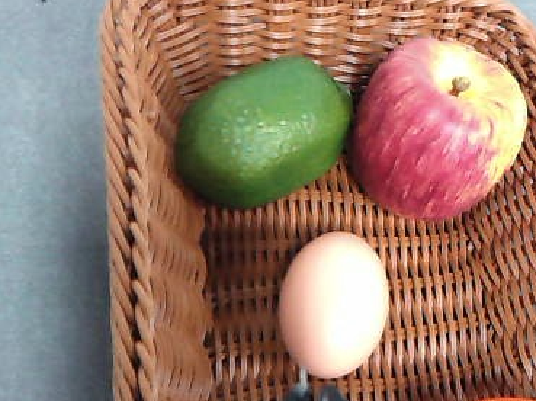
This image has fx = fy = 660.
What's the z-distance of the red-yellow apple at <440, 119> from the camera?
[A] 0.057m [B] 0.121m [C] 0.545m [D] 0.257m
[D]
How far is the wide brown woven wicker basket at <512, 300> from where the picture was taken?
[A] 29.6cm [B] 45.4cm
[A]
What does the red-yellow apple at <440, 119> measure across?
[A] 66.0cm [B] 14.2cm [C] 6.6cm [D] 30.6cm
[C]
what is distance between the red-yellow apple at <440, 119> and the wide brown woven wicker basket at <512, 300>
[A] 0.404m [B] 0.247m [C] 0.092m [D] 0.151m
[C]
